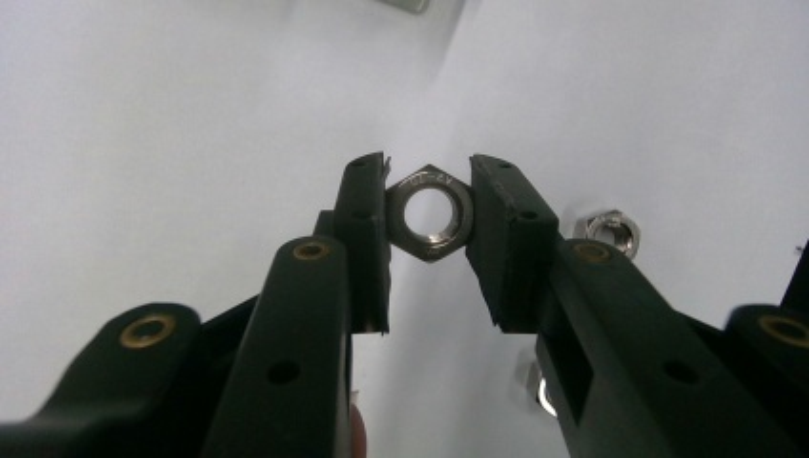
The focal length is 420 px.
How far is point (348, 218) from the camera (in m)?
0.084
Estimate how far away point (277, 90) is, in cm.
17.0
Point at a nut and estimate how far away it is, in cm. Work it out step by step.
Position in the image: (613, 224)
Edges: (586, 218), (637, 240)
Size in the image = √((637 − 586)² + (240 − 218)²) = 56 px
Physical size ≈ 2.0 cm
Depth = focal length × physical size ÷ size in the image = 420 × 2.0 ÷ 56 = 15.0 cm
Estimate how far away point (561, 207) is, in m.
0.168
